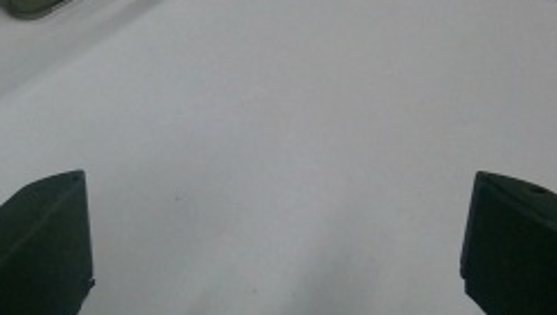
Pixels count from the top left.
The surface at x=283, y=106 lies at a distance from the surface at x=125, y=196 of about 75 mm.
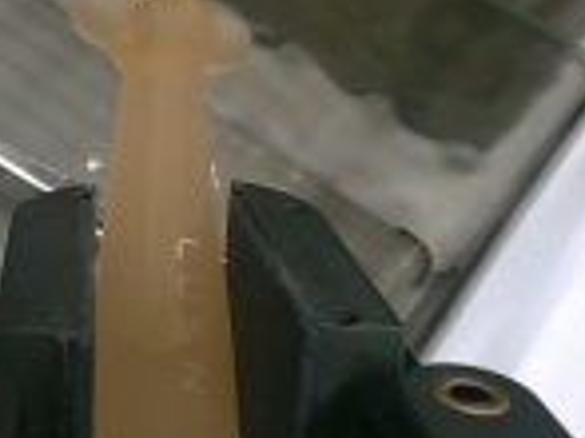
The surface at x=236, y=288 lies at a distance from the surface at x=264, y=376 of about 12 mm.
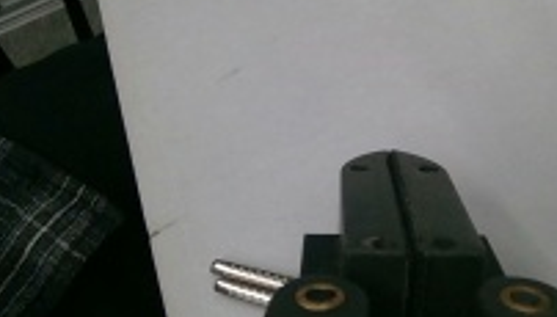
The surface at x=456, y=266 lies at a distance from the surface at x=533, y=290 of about 9 mm.
